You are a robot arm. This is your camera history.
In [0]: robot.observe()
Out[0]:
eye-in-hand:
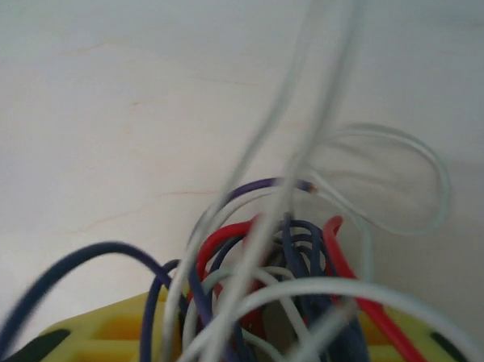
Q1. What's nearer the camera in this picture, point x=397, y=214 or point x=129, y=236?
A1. point x=397, y=214

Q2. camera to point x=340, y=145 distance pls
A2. 10.3 centimetres

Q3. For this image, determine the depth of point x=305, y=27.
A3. 11.7 centimetres

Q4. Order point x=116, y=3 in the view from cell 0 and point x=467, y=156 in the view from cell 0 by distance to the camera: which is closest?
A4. point x=467, y=156 in the view from cell 0

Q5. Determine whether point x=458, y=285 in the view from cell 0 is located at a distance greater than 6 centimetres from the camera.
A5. yes

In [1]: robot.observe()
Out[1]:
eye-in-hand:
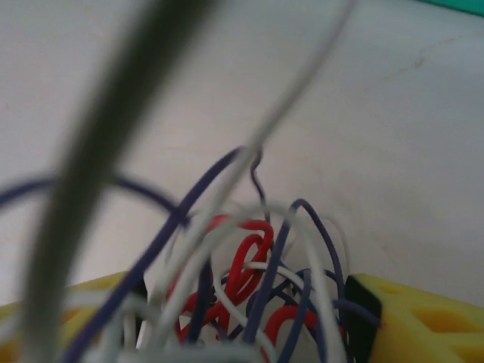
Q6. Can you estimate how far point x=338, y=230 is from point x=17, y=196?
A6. 17.0 centimetres

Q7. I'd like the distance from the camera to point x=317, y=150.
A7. 14.3 centimetres

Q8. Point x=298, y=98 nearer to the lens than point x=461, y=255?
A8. no

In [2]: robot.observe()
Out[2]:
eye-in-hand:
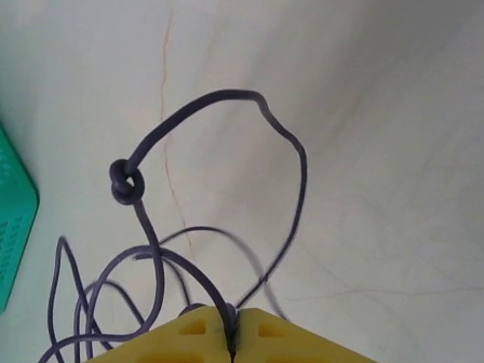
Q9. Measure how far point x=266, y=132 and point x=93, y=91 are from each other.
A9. 15.4 centimetres

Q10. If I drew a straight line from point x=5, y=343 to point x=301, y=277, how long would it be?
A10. 41.8 centimetres

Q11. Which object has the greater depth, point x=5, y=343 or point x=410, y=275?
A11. point x=5, y=343

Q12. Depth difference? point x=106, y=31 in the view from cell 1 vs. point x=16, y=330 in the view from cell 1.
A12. 13.4 centimetres

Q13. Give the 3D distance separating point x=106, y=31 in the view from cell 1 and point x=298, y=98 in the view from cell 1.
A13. 13.7 centimetres

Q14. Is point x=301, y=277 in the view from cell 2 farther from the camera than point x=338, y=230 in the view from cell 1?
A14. yes

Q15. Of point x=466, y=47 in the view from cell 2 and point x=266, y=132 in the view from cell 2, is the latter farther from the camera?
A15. yes

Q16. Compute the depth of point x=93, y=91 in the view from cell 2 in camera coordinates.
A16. 29.5 centimetres

